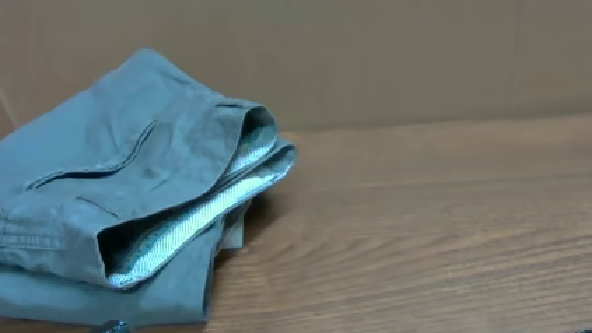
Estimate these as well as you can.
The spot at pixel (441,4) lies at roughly 544 mm from the camera.
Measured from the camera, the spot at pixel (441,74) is 584 mm away.
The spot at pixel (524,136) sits 540 mm from the camera.
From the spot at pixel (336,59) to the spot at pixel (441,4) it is 145 mm.
